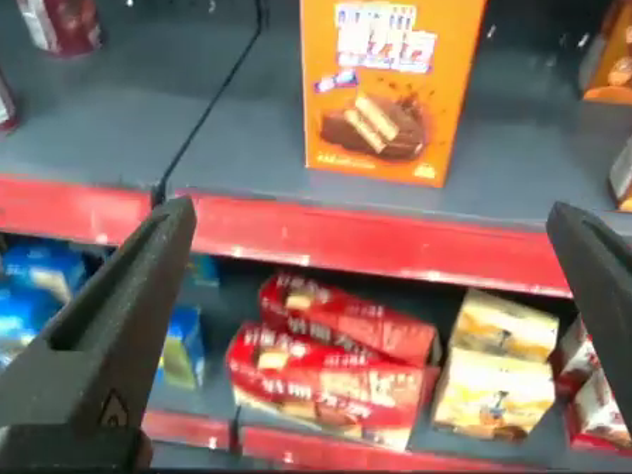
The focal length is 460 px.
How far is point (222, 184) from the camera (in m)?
0.342
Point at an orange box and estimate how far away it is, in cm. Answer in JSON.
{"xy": [390, 23], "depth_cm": 27.6}
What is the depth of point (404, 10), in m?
0.268
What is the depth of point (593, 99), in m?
0.438
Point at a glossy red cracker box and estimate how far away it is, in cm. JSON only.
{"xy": [295, 375], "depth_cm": 50.7}
